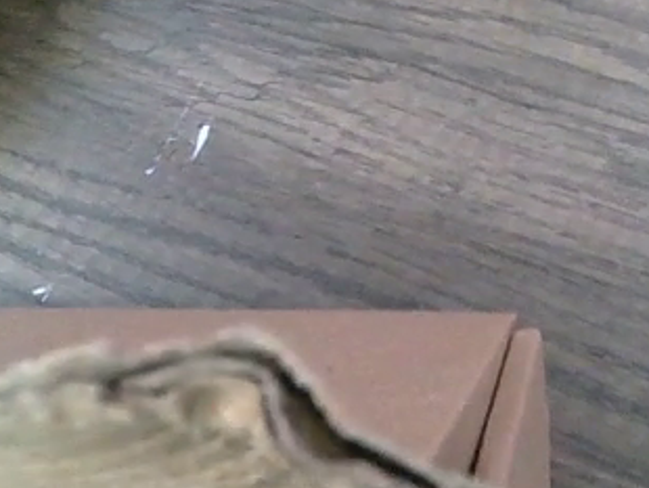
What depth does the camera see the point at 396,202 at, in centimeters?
It's roughly 21.7 cm from the lens.
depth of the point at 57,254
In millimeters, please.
248 mm.
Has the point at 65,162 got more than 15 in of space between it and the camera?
no
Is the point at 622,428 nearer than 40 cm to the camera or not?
yes
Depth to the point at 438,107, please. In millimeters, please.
225 mm or so.
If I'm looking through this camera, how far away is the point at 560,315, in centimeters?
19.0 cm or so.
